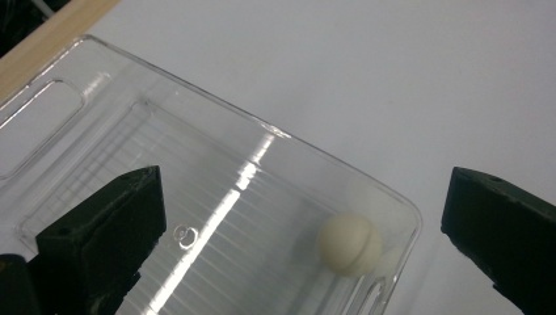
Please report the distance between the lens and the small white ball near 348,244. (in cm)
16.8
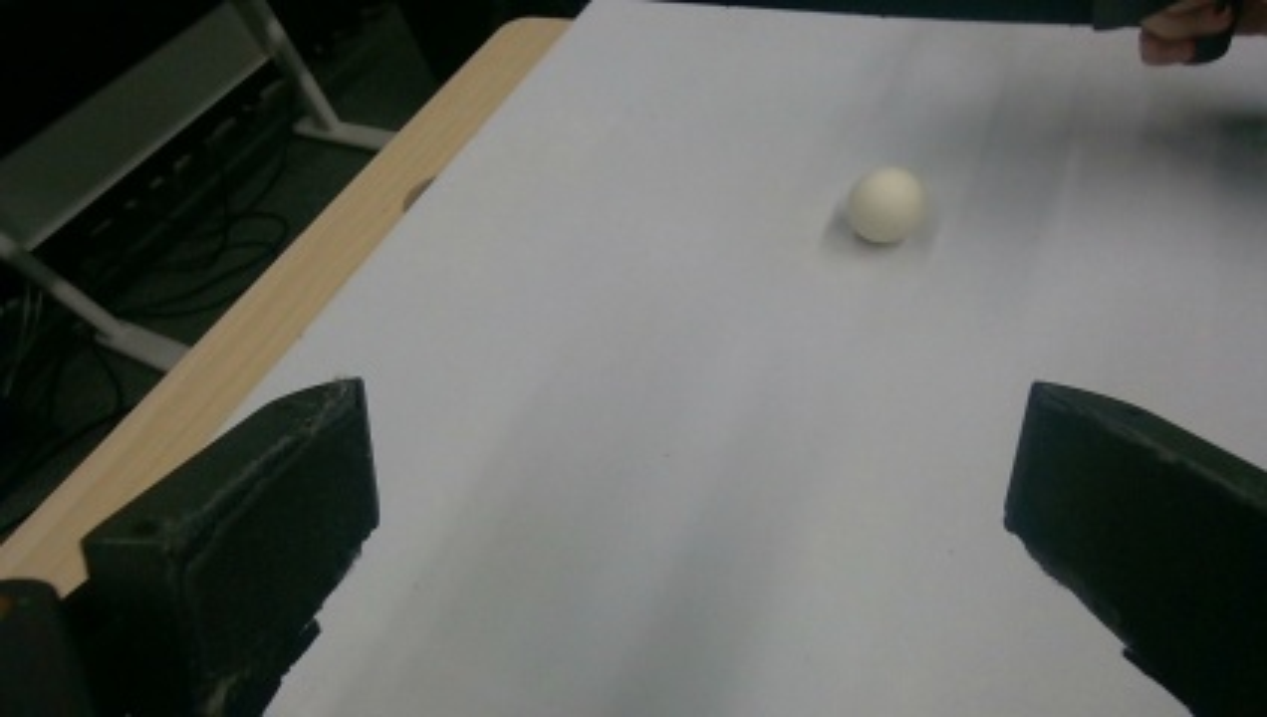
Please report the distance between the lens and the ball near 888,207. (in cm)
33.5
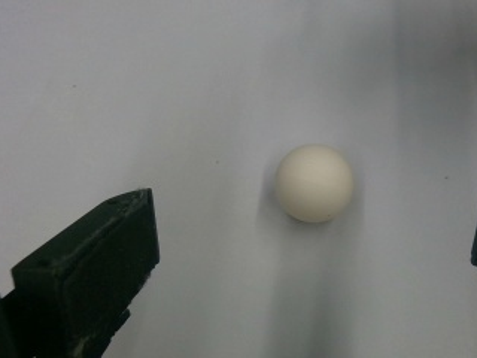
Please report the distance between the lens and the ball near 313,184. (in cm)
15.2
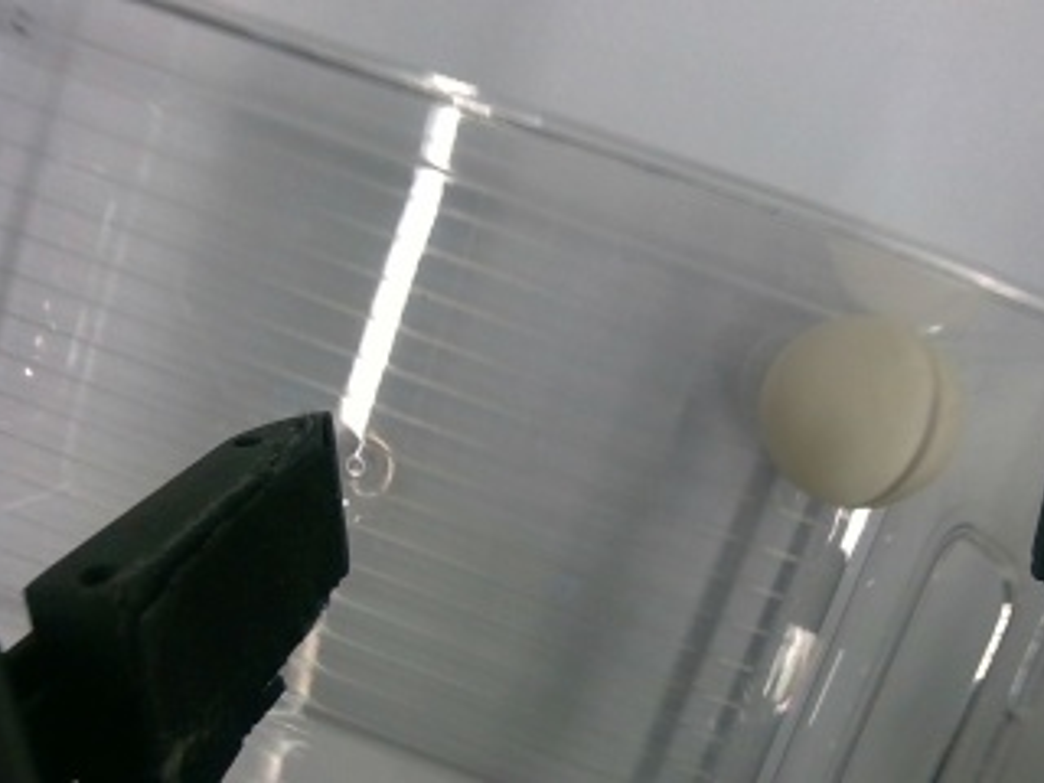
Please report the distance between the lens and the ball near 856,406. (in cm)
13.5
